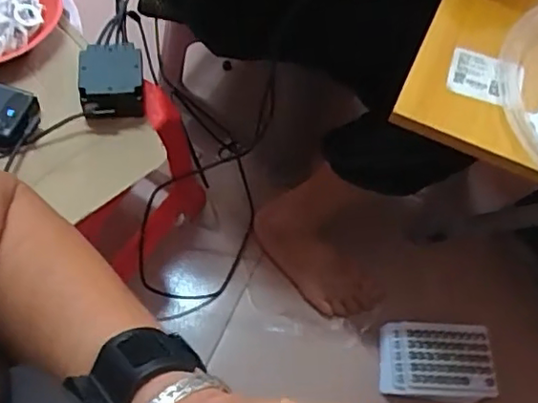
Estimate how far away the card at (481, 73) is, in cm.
50.4
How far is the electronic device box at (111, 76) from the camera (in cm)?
72.5
